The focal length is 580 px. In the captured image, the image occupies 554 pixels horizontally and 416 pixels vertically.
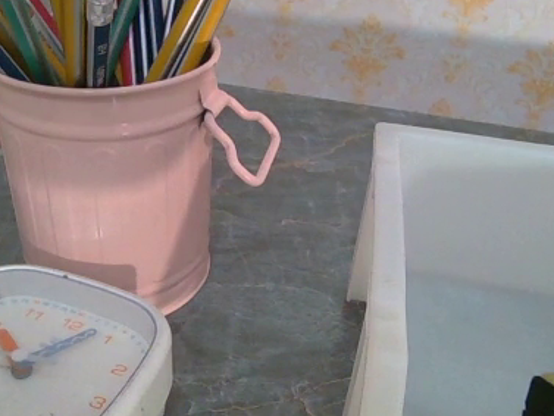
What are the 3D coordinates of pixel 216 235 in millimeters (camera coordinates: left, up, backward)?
(33, -15, -315)

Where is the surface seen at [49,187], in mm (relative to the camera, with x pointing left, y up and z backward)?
(88, 8, -216)

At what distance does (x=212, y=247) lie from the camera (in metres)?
0.306

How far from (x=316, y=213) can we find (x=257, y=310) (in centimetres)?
8.9

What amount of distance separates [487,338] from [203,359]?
12.6 centimetres

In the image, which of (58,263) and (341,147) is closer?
(58,263)

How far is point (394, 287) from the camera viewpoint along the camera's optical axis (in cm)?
17.5

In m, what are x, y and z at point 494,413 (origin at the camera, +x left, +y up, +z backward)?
(-0.084, -0.080, -0.234)

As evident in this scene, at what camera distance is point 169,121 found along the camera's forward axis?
21.0 cm

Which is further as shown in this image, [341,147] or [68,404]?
[341,147]

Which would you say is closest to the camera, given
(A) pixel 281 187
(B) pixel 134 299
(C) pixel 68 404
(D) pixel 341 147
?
(C) pixel 68 404

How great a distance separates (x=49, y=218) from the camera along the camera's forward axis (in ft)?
0.738

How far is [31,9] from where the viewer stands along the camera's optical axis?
0.175m

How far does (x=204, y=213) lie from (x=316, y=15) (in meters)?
0.272

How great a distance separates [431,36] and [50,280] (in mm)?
362

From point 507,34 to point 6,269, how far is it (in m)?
0.400

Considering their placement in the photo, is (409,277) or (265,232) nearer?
(409,277)

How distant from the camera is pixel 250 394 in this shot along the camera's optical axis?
233 millimetres

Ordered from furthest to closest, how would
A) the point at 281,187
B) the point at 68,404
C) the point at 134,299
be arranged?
the point at 281,187
the point at 134,299
the point at 68,404

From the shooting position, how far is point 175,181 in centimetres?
22.8

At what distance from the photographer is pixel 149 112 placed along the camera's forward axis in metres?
0.202

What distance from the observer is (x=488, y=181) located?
0.865 feet

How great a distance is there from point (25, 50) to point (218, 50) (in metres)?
0.074
